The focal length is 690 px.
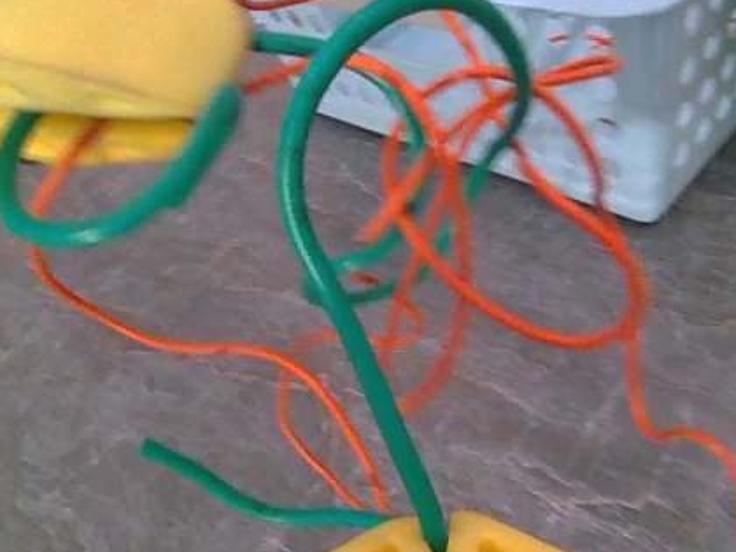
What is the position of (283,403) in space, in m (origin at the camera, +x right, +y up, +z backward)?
(-0.027, -0.041, -0.220)

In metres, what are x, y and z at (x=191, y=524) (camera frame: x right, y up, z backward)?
(-0.050, -0.071, -0.199)

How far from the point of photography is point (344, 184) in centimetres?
29.5

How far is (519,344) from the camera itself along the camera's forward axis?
20.9 centimetres

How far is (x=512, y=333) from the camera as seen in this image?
213mm

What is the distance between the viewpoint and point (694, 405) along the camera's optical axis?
0.18m

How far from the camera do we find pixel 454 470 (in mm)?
186

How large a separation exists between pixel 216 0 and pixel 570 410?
14.3 cm

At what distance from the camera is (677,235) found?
221mm

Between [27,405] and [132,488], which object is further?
[27,405]

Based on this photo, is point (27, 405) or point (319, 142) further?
point (319, 142)

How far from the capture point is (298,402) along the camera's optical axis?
21.9 cm

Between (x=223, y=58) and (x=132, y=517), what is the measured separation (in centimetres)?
15.9

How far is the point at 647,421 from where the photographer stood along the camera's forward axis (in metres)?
0.17

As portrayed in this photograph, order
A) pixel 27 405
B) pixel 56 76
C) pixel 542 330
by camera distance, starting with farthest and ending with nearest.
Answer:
pixel 27 405
pixel 542 330
pixel 56 76

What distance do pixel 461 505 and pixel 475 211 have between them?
0.388 ft

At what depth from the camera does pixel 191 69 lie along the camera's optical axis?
0.09 m

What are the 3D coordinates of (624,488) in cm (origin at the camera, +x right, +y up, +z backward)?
(6.6, -5.4, -16.8)

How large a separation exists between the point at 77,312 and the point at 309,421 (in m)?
0.12

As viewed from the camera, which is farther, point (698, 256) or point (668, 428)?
point (698, 256)

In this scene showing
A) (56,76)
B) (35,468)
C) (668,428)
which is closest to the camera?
(56,76)

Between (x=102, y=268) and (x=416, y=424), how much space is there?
16.7 centimetres

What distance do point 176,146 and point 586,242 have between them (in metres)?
0.17
